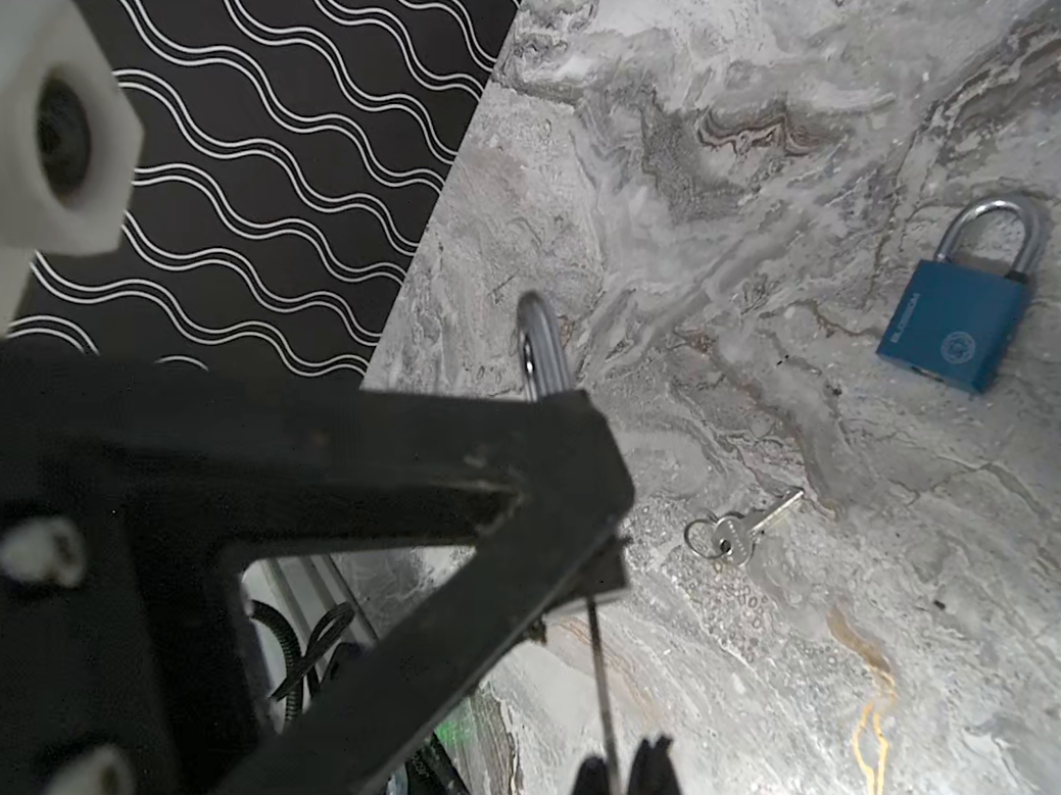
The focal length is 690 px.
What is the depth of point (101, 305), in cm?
47.0
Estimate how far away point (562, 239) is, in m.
0.405
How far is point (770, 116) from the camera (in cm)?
31.8
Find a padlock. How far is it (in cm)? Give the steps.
Position in the image: (956, 325)
Opposite edges: (929, 376), (1019, 190)
Apparent span = √((1019 - 929)² + (376 - 190)²) = 207 px
Physical span ≈ 6.5 cm
Distance = focal length · physical span / apparent span = 690 · 6.5 / 207 = 21.7 cm
